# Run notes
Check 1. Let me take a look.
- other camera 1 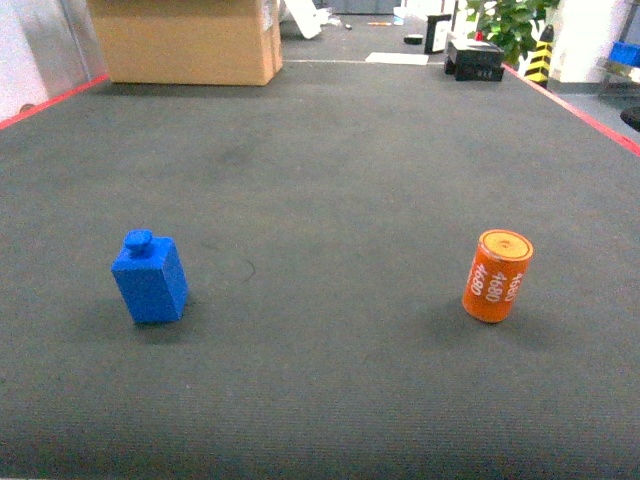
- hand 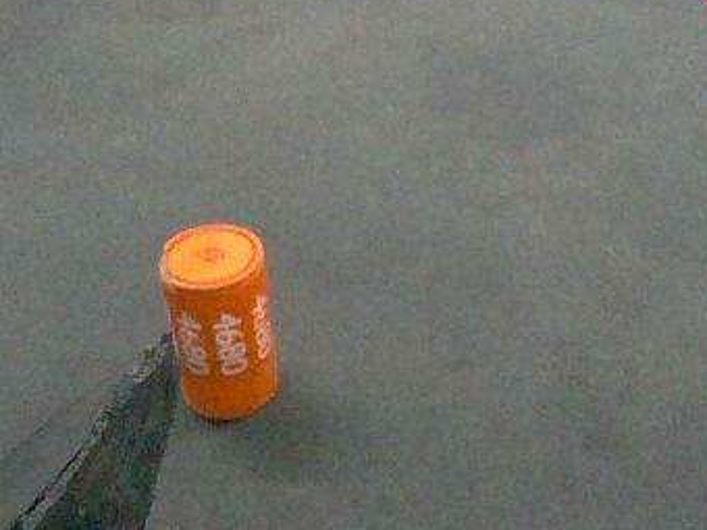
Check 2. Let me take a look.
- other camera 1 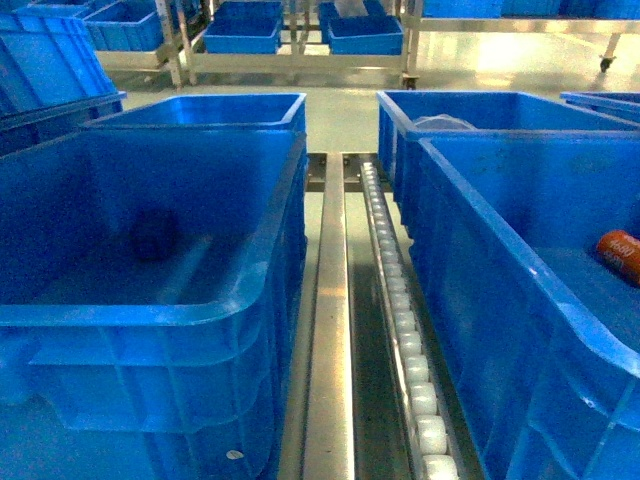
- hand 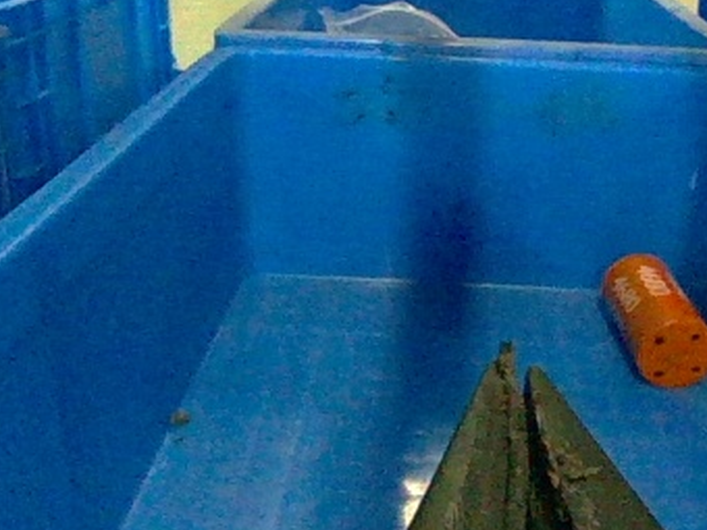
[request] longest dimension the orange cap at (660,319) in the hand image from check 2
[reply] Somewhere around 8.7 cm.
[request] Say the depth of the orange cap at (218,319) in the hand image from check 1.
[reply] 35.4 cm from the camera.
